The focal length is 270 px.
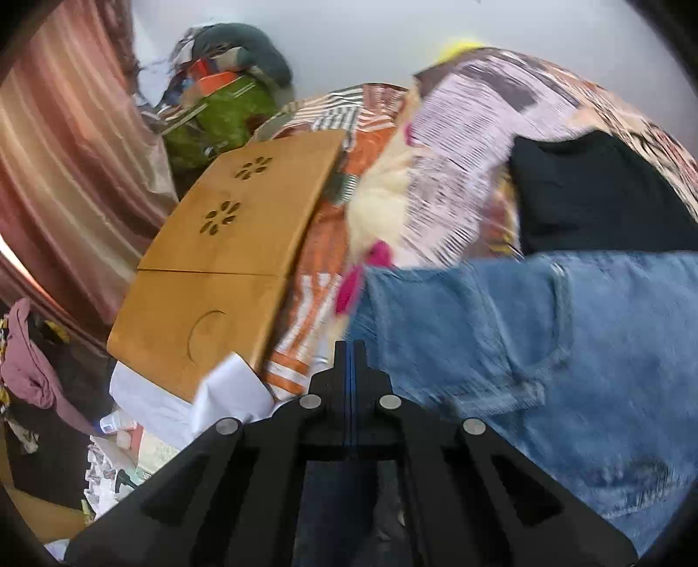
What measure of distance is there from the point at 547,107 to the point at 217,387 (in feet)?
1.85

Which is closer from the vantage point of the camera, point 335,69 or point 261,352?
point 261,352

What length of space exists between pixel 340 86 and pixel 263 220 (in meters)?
1.17

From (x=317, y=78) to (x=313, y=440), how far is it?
4.859ft

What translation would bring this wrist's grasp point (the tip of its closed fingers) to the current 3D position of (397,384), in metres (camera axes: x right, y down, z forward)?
(0.024, 0.016, -0.005)

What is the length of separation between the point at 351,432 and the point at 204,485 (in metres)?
0.05

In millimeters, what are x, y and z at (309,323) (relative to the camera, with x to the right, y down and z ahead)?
(-46, 46, 297)

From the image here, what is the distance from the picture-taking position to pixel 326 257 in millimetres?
337

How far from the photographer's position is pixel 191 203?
0.44 meters

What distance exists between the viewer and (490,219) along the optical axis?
0.806ft

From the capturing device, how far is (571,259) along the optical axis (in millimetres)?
141

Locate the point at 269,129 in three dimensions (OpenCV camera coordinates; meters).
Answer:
(-0.228, -0.432, 0.645)

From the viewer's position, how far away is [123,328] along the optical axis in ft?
1.03

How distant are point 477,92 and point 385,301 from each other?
0.40m

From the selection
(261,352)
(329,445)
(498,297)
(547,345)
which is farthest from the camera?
(261,352)

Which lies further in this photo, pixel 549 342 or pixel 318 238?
pixel 318 238

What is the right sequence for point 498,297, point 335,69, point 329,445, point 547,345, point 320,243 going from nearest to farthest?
1. point 329,445
2. point 547,345
3. point 498,297
4. point 320,243
5. point 335,69

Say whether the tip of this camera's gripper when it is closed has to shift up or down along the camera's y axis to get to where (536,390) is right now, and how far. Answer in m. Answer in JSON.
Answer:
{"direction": "down", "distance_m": 0.019}

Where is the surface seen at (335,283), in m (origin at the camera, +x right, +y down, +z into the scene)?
(-0.017, 0.001, 0.312)

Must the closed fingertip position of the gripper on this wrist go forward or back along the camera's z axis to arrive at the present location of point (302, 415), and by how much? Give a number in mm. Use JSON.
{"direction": "back", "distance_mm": 57}

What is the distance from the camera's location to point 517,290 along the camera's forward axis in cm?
14.2

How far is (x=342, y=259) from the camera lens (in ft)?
1.09

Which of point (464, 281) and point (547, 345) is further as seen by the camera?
point (464, 281)

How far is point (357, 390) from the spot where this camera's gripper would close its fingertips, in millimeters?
41

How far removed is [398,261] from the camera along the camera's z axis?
7.45 inches

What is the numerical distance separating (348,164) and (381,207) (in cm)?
31.0

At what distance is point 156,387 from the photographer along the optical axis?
25.5 cm
